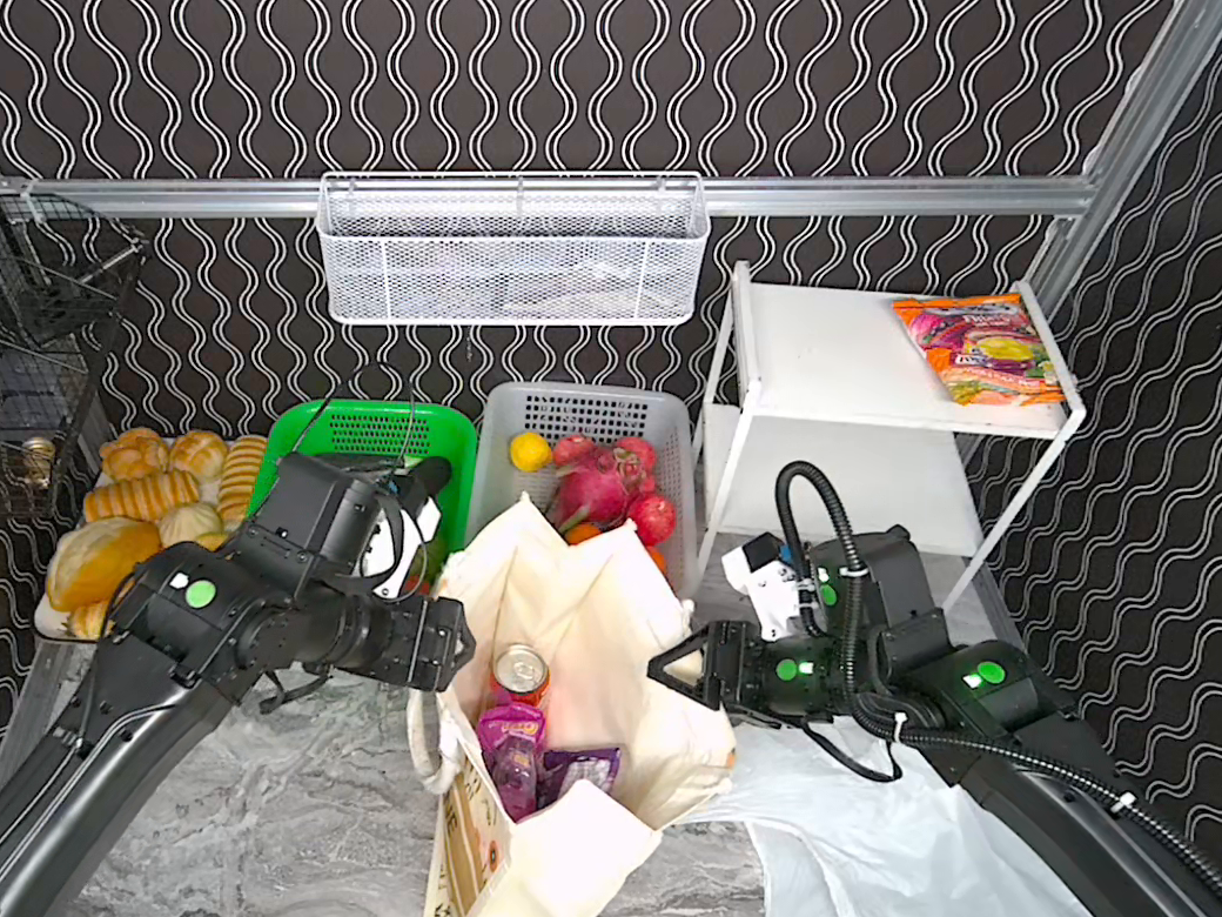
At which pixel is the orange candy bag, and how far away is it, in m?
(982, 350), 0.811 m
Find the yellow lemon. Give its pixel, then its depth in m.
(529, 450), 1.176 m
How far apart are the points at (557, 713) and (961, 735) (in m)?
0.496
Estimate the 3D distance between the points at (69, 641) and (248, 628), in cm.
68.3
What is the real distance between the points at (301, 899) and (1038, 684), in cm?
66.2
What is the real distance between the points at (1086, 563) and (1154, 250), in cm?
32.7
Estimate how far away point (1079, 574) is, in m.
0.979
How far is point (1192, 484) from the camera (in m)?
0.811
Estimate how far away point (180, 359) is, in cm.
114.8
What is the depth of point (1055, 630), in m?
1.031
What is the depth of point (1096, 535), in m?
0.956
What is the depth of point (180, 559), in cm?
47.5
